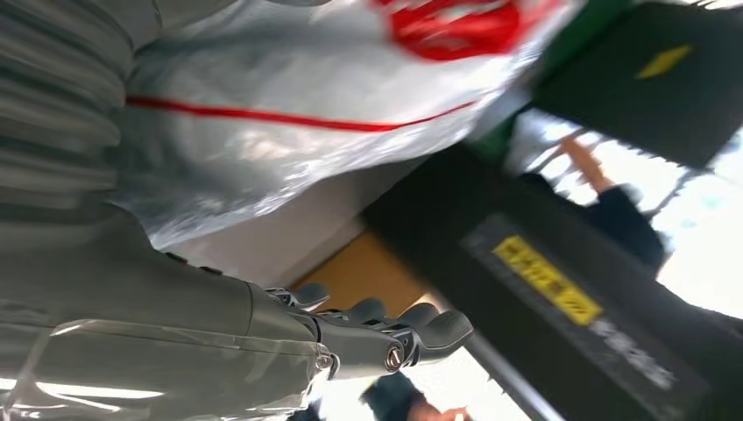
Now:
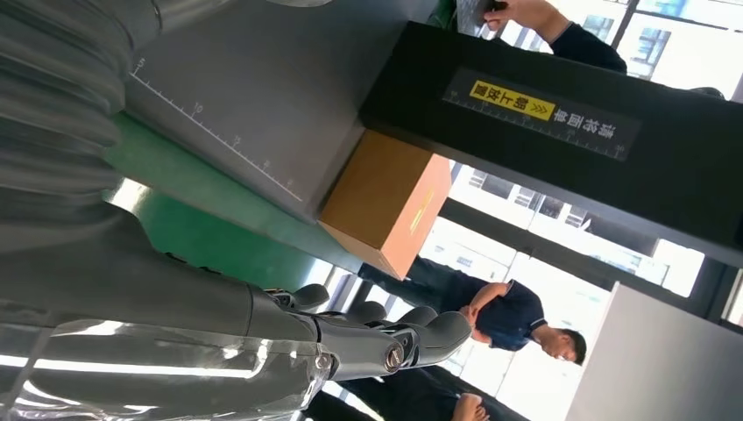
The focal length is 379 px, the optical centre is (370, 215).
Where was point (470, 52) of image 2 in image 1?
[515, 199]
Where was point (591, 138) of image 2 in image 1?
[635, 377]
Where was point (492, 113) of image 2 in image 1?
[512, 285]
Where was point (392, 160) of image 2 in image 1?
[378, 283]
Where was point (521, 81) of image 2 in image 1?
[566, 257]
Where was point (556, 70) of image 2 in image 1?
[613, 268]
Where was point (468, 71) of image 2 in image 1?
[503, 223]
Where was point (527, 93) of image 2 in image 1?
[570, 278]
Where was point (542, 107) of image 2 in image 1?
[583, 305]
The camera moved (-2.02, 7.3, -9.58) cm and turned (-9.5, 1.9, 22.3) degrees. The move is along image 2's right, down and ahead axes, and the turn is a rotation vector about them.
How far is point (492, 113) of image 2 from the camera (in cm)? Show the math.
Same point in image 1: (512, 285)
Lens distortion: small
Without the rotation = (512, 285) rotated by (9.5, -1.9, -22.3) degrees = (501, 167)
Disparity in y = 167 - 113 = 54 px
Pixels from centre = 167 - 215 = -48 px
Depth = (focal length × move down - pixels from centre × move ahead) / disparity = (379 × 7.3 - (-48) × (-9.58)) / 54 = (2766.7 - 459.84) / 54 = 2306.86 / 54 = 42.7 cm
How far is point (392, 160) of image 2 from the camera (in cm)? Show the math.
Same point in image 1: (378, 283)
Lens distortion: small
Without the rotation = (378, 283) rotated by (9.5, -1.9, -22.3) degrees = (379, 215)
Disparity in y = 215 - 160 = 55 px
Pixels from centre = 215 - 215 = 0 px
Depth = (focal length × move down - pixels from centre × move ahead) / disparity = (379 × 7.3 - 0 × (-9.58)) / 55 = (2766.7 - 0) / 55 = 2766.7 / 55 = 50.3 cm
